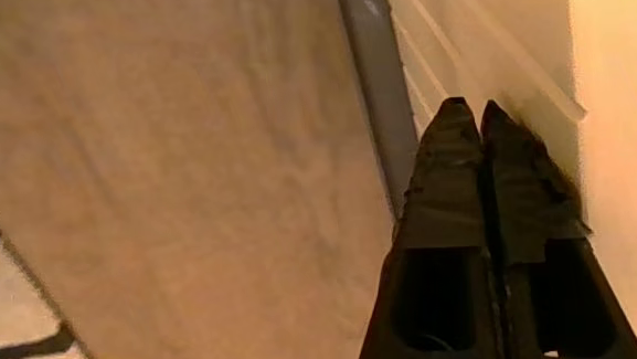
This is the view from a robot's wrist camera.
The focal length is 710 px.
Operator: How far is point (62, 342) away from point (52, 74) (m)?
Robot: 0.241 m
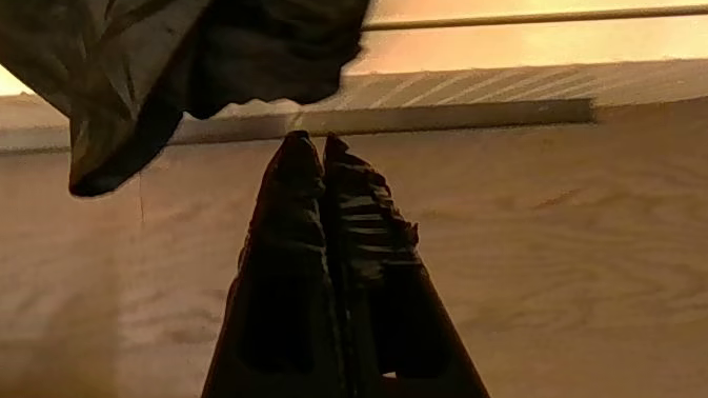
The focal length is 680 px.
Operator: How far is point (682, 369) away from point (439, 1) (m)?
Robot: 0.654 m
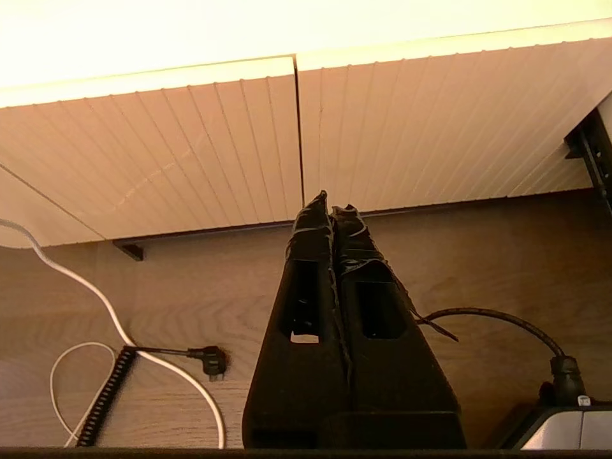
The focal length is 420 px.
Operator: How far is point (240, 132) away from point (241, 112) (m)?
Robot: 0.032 m
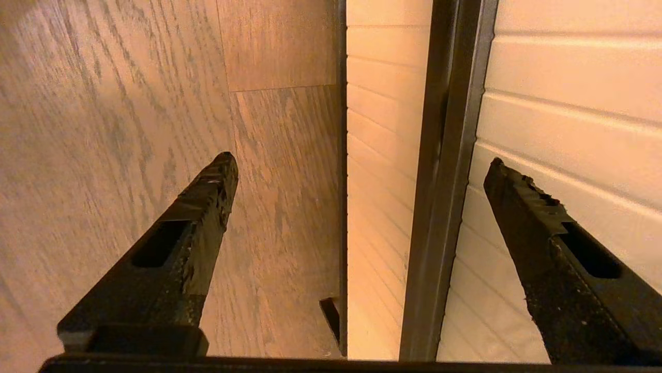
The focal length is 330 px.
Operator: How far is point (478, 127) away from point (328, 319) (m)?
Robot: 0.455 m
